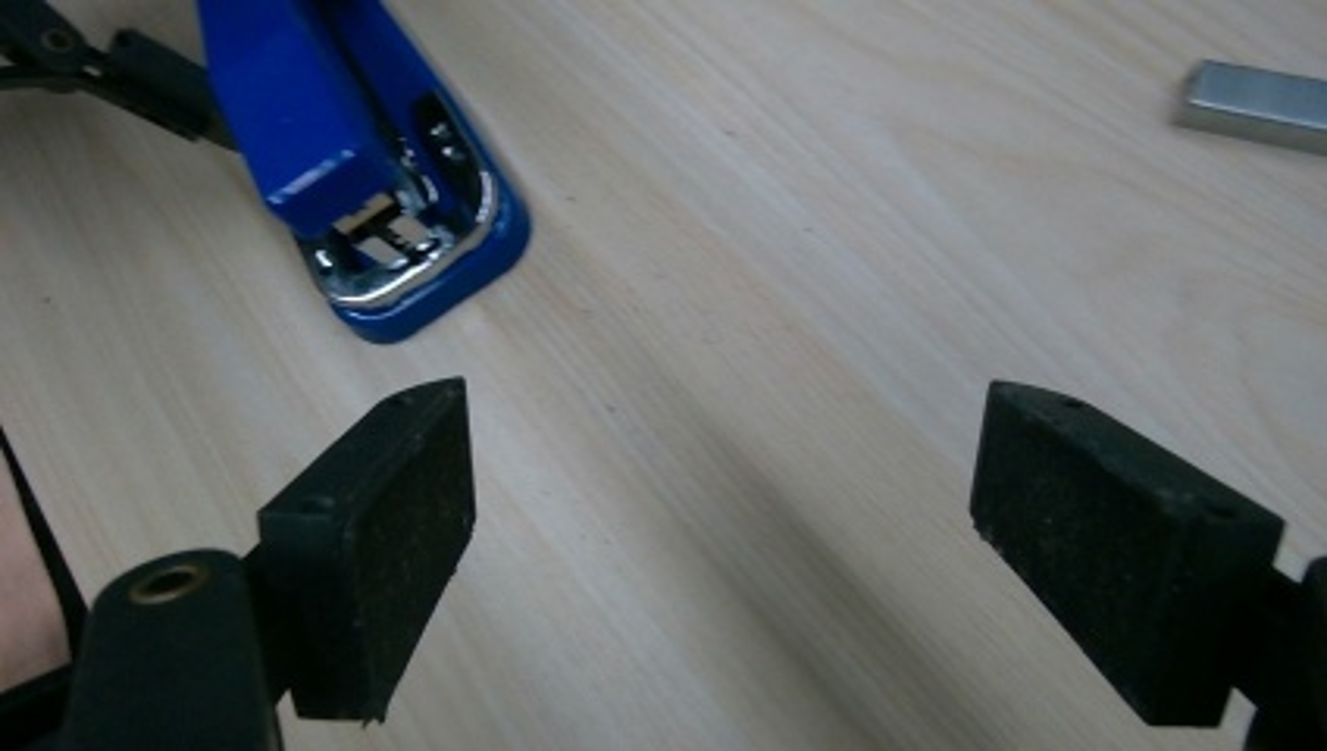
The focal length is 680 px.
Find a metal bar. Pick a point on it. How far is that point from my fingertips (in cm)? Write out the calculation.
Where the fingertips would meet: pixel (716, 414), depth: about 11.2 cm
Metal bar: pixel (1250, 104), depth: about 15.1 cm
Ahead = object depth - fingertip depth = 15.1 - 11.2 = 3.9 cm
Right of the fingertips: about 12.2 cm
Down from the fingertips: about -6.7 cm
Distance = sqrt(ahead^2 + right^2 + down^2) = sqrt(3.9^2 + 12.2^2 + (-6.7)^2) = 14.5 cm
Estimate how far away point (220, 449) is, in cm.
18.5
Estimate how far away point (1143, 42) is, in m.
0.167
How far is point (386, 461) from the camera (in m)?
0.074
